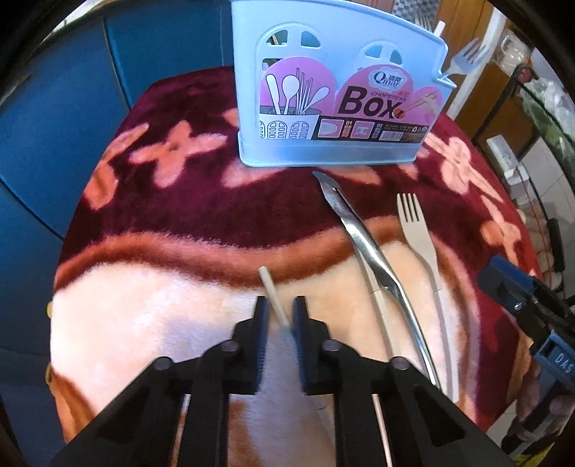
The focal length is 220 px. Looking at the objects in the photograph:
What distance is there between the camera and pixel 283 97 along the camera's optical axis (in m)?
0.123

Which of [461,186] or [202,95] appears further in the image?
[202,95]

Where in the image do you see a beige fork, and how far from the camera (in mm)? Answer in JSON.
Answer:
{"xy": [419, 241], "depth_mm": 145}

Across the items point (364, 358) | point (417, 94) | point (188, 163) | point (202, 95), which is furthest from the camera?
point (202, 95)

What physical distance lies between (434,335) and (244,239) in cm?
14.5

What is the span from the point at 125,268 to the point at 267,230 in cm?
10.2

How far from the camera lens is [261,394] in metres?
0.099

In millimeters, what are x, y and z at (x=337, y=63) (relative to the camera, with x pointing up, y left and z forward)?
(113, -33, 100)

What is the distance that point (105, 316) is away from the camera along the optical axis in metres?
0.106

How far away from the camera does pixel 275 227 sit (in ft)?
0.478

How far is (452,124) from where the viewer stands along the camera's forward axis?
0.275 metres

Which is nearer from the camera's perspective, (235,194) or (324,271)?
(324,271)

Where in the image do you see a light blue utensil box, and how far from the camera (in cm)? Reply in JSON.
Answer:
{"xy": [338, 104], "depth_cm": 12.9}

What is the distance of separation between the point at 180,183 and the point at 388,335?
0.189 meters

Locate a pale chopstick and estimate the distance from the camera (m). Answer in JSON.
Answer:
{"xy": [271, 291], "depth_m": 0.123}

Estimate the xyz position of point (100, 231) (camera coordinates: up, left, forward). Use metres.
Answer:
(0.012, 0.148, 0.134)

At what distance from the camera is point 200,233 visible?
0.139 meters

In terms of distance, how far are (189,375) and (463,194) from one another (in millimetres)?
285

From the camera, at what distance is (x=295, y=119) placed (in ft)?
0.460

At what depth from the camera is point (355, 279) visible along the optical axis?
0.433 feet

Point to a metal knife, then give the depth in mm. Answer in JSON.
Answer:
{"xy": [363, 248], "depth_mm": 137}
